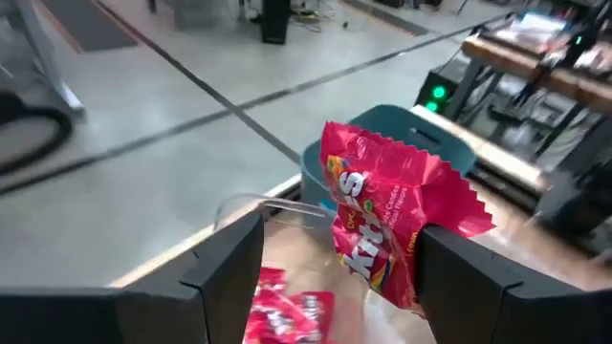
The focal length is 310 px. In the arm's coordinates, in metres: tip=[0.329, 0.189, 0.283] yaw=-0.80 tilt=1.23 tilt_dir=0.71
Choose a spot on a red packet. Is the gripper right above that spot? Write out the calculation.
Red packet: pixel (388, 222)
Where the gripper would land: (336, 228)
Error right in the image: about 0.011 m
Error up in the image: about -0.011 m
Image right, in the arm's axes = (cos(yaw), sin(yaw)) = (cos(-0.80), sin(-0.80)) = (0.697, -0.717)
Image up, in the arm's axes = (-sin(yaw), cos(yaw)) = (0.717, 0.697)
Move = error right * image right + error up * image up = 0.011 * (0.697, -0.717) + (-0.011) * (0.717, 0.697) = (0.000, -0.016) m
Goal = tip + move = (0.329, 0.189) + (0.000, -0.016) = (0.329, 0.173) m
Length of the move = sqrt(0.000^2 + (-0.016)^2) = 0.016 m
Lined up (within 0.02 m)? 0.016 < 0.02, so yes
